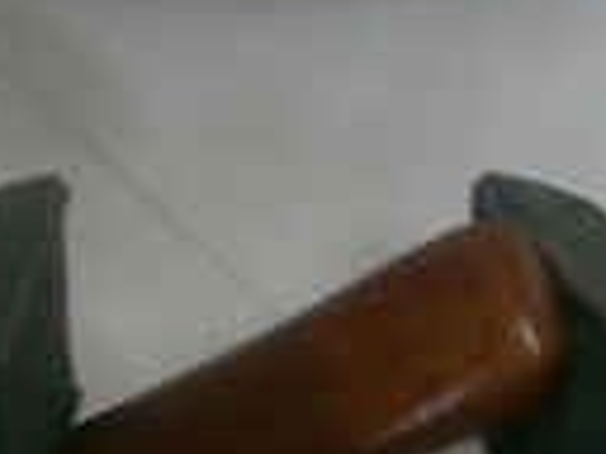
Is it the point at x=187, y=219 or the handle at pixel x=314, y=394 that's closer to the camera?
the handle at pixel x=314, y=394

Is it the point at x=532, y=219 or the point at x=584, y=7 that's closer to the camera?
the point at x=532, y=219

Is it the point at x=527, y=385 or the point at x=579, y=144 that's closer to the camera?
the point at x=527, y=385

